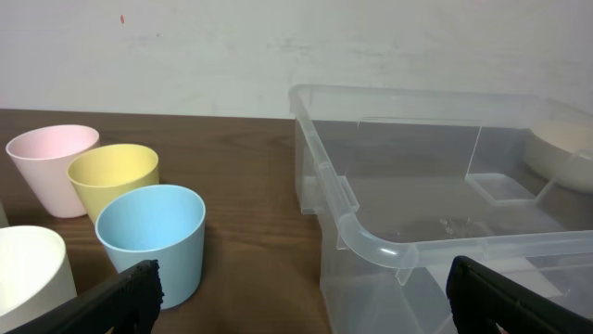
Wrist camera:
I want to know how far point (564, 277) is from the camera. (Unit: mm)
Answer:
204mm
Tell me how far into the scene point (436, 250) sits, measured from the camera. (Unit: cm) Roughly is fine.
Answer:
16cm
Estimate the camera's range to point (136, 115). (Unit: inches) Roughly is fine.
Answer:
23in
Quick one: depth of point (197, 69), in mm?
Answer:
545mm
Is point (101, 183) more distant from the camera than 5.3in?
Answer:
yes
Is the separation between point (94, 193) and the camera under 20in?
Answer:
yes
